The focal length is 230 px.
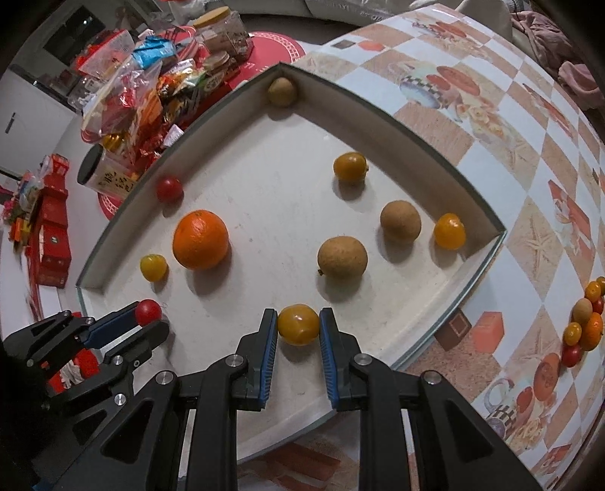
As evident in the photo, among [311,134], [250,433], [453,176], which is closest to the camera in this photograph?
[453,176]

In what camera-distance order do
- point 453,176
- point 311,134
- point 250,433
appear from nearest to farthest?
point 453,176 < point 250,433 < point 311,134

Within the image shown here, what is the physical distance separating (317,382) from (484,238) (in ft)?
0.45

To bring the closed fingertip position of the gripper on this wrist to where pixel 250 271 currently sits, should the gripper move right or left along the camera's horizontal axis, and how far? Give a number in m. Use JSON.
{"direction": "left", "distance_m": 0.031}

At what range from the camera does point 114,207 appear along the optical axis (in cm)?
49.0

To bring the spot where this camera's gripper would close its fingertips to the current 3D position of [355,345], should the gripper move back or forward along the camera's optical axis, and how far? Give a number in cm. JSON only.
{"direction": "back", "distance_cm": 4.0}

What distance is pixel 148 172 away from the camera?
0.492 feet

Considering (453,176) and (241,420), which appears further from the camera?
(241,420)

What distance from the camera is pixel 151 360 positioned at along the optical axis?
0.15m

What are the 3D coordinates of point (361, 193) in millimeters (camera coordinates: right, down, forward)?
(42, -42, 144)

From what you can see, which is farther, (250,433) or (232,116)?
(232,116)

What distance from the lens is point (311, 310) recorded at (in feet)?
0.41

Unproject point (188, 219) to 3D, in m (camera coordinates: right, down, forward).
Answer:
(-0.067, -0.024, 0.131)

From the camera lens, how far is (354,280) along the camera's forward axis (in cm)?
13.6

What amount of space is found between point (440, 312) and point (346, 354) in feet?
0.19

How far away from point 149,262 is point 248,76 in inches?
21.93

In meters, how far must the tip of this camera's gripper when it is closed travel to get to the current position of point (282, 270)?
0.03

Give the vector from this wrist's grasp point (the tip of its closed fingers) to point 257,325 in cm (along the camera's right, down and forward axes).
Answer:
(-2.6, 0.6, 1.3)

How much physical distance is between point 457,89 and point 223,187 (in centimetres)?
24.4

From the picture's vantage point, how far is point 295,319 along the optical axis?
4.60 inches

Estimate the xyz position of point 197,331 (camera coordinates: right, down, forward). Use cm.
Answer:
(-7.1, 5.2, 14.9)

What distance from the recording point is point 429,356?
4.81 inches

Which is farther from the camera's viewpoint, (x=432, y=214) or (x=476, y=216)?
(x=432, y=214)

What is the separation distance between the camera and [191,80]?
0.37 m

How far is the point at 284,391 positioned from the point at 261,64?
685mm

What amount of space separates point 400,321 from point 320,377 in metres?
0.06

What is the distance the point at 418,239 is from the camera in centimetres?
13.2
